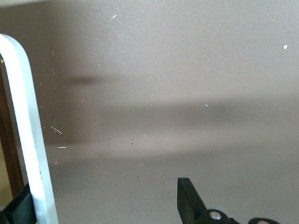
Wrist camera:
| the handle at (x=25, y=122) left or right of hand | left |
